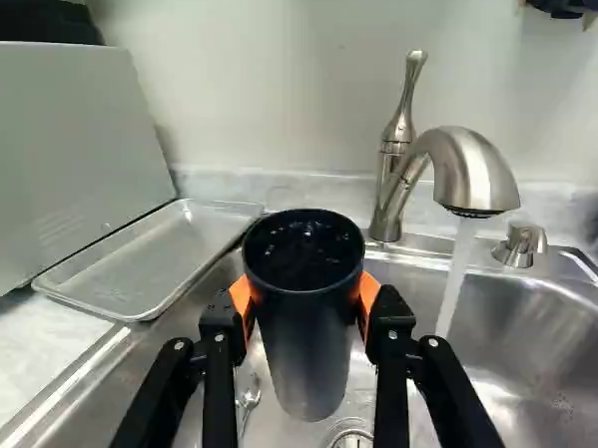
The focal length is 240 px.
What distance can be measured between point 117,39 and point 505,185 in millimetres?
728

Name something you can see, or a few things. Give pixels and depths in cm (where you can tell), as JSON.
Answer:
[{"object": "black cup", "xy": [304, 345]}, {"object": "sink", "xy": [544, 349], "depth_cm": 32.3}, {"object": "tray", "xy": [166, 259], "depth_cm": 41.5}, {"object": "running water", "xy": [456, 274]}, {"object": "microwave", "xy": [66, 165], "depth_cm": 36.6}, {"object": "bench", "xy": [35, 359], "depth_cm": 25.6}]

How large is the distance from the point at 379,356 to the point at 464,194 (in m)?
0.119

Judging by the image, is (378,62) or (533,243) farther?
(378,62)

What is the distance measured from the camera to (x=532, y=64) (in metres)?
0.337

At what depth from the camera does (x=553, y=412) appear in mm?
303

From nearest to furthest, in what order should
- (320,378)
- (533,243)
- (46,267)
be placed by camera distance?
(320,378) → (533,243) → (46,267)

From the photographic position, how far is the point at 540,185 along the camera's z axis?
1.264ft

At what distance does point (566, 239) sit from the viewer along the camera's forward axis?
392 millimetres

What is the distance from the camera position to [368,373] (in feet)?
1.351

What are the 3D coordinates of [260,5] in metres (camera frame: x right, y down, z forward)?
(-0.065, -0.366, 0.409)

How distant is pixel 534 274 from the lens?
0.331 meters

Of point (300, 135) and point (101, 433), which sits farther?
point (300, 135)

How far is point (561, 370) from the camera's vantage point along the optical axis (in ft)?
0.992

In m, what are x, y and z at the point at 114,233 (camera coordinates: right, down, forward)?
(-0.343, 0.019, 0.445)

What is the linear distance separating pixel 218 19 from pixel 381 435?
0.594m

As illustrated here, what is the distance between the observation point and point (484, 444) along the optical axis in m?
0.074

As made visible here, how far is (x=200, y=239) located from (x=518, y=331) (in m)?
0.558
